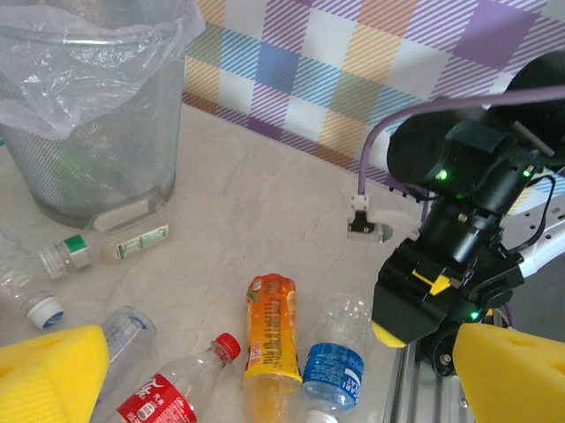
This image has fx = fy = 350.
Question: To centre the red-label bottle at column 169, row 397 by extending the frame, which side should I extend, left or right?
Answer: Left.

Question: Would swinging the camera right bring the red-label bottle at column 169, row 397 closer to the middle of the image?
Answer: No.

Question: From the camera's view, does putting your hand on the right side of the green-capped bottle at column 116, row 241 and pushing move the green-capped bottle at column 116, row 241 toward the blue label at column 335, row 371?
Answer: No.

